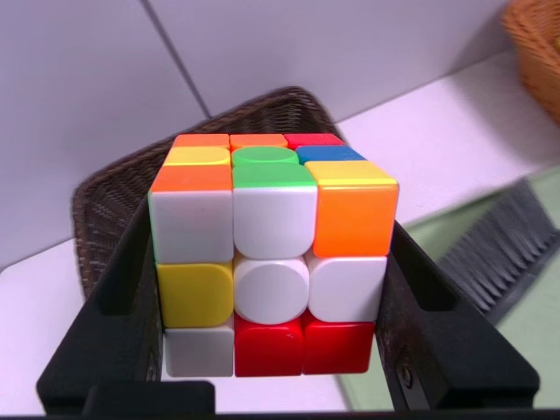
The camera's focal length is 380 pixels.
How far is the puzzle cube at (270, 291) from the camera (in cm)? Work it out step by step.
Real span ≈ 2.0 cm
Edges: (234, 291), (308, 291)
Span in the image = 308 - 234 = 74 px
Distance = focal length × real span / span in the image = 380 × 2.0 / 74 = 10.3 cm
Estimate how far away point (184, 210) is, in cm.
9.1
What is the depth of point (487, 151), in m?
0.426
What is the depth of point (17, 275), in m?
0.554
